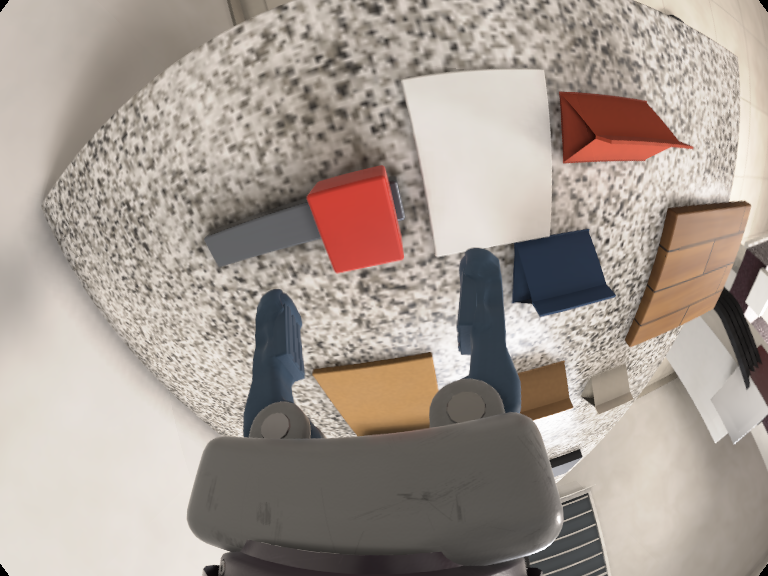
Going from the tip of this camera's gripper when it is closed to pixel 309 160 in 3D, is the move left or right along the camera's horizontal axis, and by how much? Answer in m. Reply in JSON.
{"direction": "left", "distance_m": 0.041}

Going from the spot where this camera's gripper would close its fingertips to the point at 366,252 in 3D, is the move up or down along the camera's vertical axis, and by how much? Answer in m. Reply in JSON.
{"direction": "up", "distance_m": 0.019}

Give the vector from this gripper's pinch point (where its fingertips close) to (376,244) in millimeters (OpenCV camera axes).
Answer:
(0, -23, 24)

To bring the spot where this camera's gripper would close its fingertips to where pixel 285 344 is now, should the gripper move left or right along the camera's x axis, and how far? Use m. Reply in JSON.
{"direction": "left", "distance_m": 0.031}

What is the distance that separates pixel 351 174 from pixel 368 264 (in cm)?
5.0

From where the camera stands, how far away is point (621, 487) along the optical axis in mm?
1539

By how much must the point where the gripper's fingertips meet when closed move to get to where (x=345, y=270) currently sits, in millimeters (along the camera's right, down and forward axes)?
(-17, -10, 33)

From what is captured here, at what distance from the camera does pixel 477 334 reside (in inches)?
3.18

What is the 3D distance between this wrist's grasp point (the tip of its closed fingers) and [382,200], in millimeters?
43

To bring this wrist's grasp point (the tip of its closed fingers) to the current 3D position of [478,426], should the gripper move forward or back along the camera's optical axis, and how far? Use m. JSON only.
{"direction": "back", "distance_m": 0.080}

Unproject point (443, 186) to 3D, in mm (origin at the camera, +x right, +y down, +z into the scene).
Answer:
(37, -63, 166)

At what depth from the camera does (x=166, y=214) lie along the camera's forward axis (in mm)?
172

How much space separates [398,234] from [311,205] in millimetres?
47

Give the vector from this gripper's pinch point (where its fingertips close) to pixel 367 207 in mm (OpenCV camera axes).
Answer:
(-4, -39, 12)

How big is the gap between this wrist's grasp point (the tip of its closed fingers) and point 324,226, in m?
0.044

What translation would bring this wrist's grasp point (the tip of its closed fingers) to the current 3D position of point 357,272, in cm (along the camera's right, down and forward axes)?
(-1.5, -1.1, 8.4)

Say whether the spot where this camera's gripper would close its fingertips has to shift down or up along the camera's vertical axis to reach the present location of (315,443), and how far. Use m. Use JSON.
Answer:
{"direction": "down", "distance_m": 0.029}

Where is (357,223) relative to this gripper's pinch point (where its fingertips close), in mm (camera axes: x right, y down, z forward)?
(-9, -32, 17)

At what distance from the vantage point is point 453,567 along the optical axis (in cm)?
2.6

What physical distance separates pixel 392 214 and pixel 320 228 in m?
0.037
